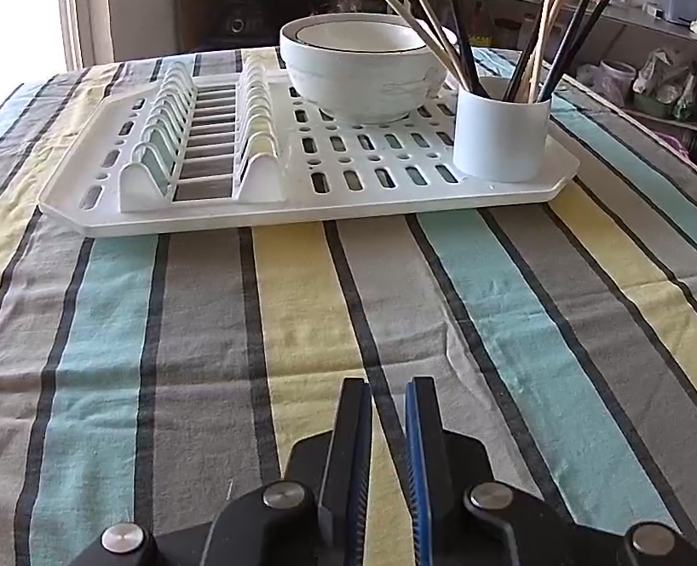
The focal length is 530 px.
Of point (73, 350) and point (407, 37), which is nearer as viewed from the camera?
point (73, 350)

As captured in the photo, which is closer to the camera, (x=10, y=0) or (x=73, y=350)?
(x=73, y=350)

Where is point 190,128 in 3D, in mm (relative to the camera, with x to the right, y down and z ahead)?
(-138, -131, 425)

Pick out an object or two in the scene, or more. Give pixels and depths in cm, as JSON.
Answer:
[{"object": "white bowl", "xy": [358, 80], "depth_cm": 38.3}, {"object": "white drying rack", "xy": [366, 174], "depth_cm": 36.4}, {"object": "striped tablecloth", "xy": [230, 344], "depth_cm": 24.5}, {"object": "white cup", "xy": [500, 135], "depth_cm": 33.4}]

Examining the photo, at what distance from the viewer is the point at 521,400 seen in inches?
8.76

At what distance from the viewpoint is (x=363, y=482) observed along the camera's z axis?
9.0 cm

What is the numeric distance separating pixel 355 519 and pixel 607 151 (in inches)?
18.24

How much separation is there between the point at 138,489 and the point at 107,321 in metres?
0.102

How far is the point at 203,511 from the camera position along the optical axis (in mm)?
178

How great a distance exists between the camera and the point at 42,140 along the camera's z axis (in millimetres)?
428

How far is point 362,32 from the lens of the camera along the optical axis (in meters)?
0.464

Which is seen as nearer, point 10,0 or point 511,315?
point 511,315

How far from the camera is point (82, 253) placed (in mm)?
296

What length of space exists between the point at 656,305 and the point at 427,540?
0.865ft

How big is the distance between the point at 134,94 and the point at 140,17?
109.0cm

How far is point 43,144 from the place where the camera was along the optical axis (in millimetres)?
422

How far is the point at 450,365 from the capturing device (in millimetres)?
238

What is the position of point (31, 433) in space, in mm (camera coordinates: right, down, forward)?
(-142, 68, 195)
